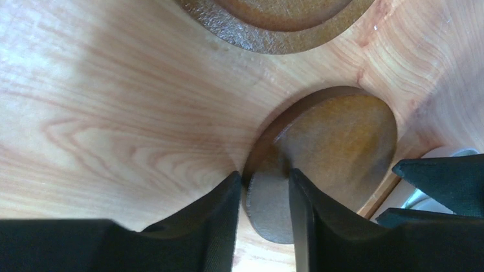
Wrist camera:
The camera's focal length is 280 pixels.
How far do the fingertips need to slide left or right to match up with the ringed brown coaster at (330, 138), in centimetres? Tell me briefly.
It's 3.7 cm to the right.

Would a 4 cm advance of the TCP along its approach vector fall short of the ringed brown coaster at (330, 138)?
Nope

